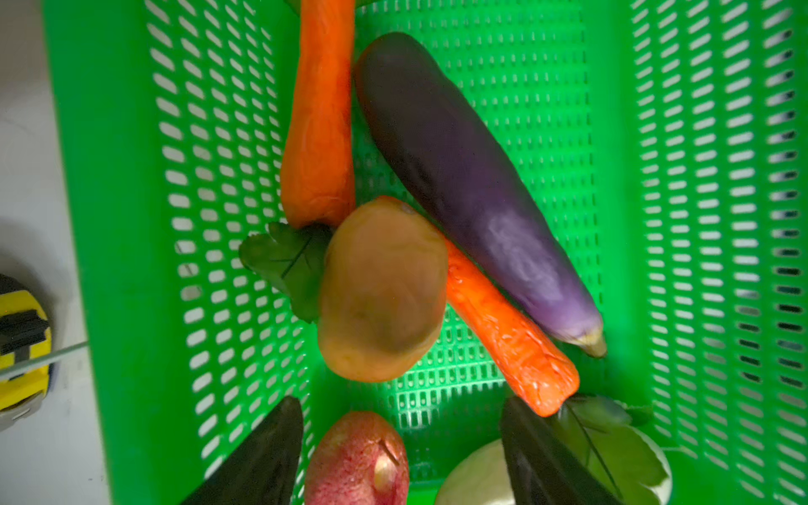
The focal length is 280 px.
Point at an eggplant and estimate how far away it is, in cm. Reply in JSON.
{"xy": [444, 155], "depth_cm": 13.0}
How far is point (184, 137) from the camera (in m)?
0.103
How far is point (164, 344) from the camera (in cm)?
9.3
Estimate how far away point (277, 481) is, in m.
0.080
